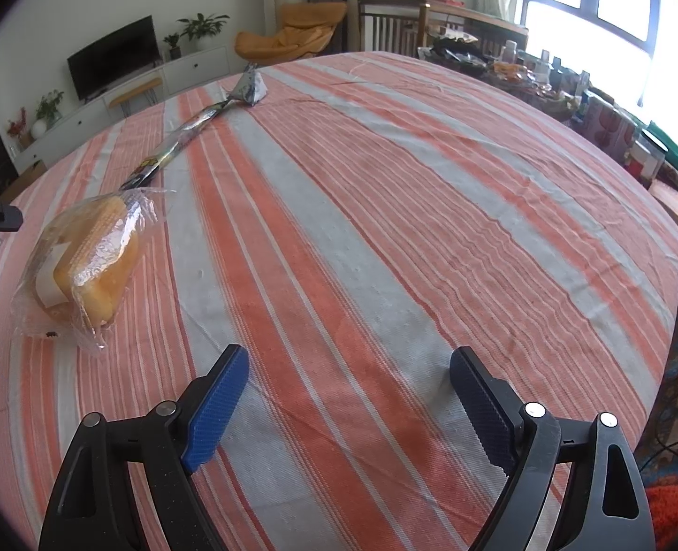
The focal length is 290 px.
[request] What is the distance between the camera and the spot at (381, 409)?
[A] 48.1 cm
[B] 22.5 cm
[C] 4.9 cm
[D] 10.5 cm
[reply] D
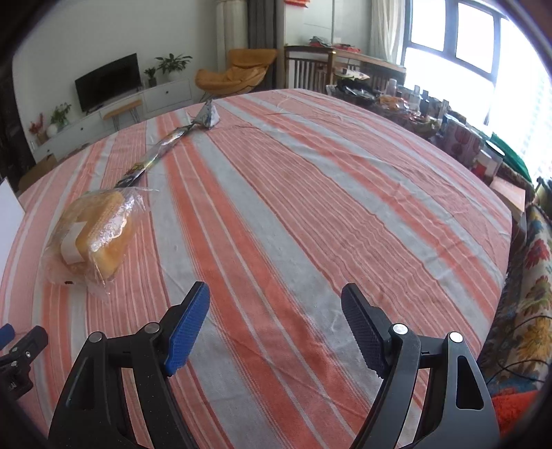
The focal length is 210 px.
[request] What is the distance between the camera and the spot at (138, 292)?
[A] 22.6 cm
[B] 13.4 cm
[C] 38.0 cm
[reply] B
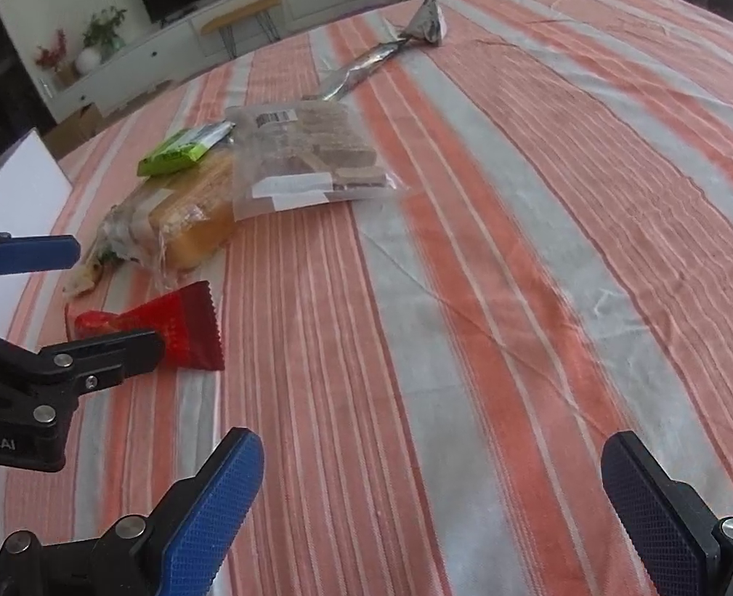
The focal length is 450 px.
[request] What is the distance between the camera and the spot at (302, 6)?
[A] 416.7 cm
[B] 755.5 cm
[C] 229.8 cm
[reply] C
